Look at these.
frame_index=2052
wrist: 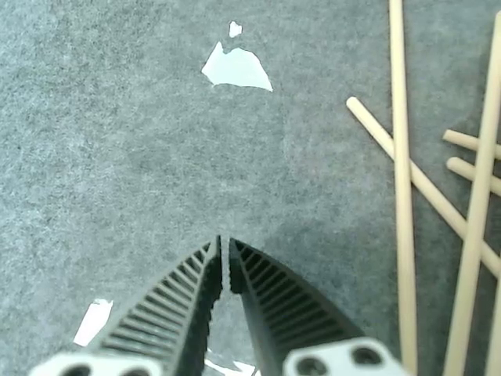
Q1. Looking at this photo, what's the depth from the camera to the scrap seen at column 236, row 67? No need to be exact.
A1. 18 cm

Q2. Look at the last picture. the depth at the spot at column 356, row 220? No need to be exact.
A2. 15 cm

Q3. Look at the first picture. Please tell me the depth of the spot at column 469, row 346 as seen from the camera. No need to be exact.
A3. 13 cm

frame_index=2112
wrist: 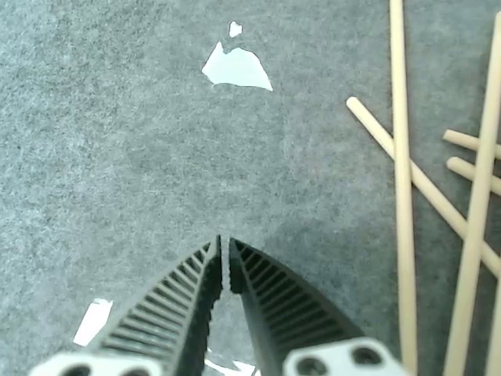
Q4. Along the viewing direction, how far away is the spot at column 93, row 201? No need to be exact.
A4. 18 cm

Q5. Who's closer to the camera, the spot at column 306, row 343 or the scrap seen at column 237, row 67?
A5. The spot at column 306, row 343

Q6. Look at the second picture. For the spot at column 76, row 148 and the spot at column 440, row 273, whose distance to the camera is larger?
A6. The spot at column 76, row 148

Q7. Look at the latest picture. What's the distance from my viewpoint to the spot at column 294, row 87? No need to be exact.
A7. 17 cm

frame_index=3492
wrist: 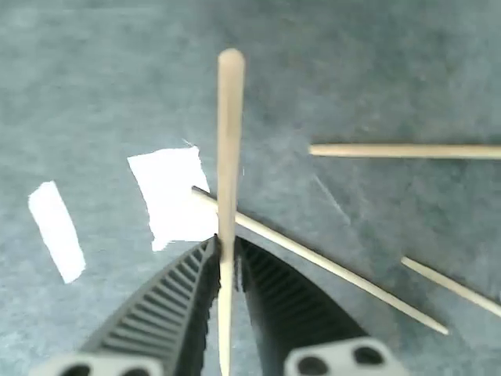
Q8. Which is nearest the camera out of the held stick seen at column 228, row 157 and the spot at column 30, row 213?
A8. The held stick seen at column 228, row 157

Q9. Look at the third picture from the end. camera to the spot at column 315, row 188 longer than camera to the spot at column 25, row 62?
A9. No

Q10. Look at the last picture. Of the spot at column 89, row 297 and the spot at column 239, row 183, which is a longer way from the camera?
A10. The spot at column 89, row 297

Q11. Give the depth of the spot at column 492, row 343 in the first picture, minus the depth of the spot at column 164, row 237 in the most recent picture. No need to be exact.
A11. -8 cm

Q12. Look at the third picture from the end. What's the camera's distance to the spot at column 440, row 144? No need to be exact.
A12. 15 cm

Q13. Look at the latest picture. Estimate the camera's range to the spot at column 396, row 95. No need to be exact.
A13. 17 cm

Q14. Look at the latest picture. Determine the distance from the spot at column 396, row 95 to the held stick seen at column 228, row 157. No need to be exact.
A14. 10 cm

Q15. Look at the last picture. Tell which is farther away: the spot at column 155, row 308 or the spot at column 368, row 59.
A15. The spot at column 368, row 59

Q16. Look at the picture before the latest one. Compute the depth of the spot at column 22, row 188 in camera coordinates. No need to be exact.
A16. 20 cm

